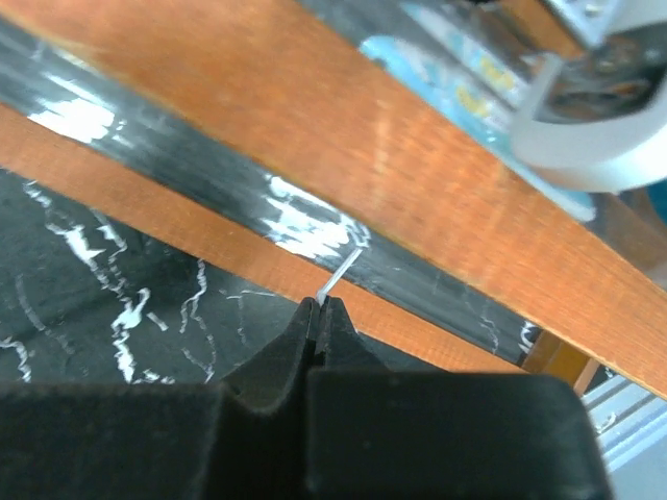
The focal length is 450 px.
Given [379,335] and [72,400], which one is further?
[379,335]

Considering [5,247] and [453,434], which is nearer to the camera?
[453,434]

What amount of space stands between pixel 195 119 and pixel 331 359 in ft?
0.173

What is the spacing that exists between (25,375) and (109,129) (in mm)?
117

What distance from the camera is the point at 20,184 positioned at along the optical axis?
186mm

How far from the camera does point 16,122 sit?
0.169m

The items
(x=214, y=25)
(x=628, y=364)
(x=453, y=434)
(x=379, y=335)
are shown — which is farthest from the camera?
(x=379, y=335)

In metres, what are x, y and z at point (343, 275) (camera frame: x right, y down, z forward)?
(0.005, 0.013, 0.234)

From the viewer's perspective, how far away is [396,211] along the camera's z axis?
0.066 metres

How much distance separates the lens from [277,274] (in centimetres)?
22.5

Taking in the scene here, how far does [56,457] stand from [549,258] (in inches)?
2.94

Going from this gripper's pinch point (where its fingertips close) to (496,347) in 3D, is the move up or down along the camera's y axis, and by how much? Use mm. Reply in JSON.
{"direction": "down", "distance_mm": 41}

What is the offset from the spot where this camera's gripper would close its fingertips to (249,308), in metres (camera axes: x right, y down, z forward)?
(-0.038, 0.011, 0.081)

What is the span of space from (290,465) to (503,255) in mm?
46

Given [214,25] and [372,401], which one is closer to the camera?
[372,401]

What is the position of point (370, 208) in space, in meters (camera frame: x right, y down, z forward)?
(0.005, -0.006, 0.064)

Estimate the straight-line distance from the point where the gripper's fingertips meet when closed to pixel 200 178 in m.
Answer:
0.090

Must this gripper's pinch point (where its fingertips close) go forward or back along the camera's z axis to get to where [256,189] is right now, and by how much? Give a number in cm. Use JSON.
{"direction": "forward", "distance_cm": 6.0}

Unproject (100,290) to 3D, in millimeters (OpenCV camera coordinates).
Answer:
(-105, 18, 205)

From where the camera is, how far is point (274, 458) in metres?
0.051

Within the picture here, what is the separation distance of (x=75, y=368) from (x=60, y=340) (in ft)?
0.050

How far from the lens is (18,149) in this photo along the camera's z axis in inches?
6.83

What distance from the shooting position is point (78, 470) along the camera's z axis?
3.0 cm

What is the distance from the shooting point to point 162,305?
0.215 metres

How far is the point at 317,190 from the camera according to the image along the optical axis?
0.201ft

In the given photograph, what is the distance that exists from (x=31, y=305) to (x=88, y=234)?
0.039 meters

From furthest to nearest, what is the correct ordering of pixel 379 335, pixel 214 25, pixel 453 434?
pixel 379 335 > pixel 214 25 > pixel 453 434
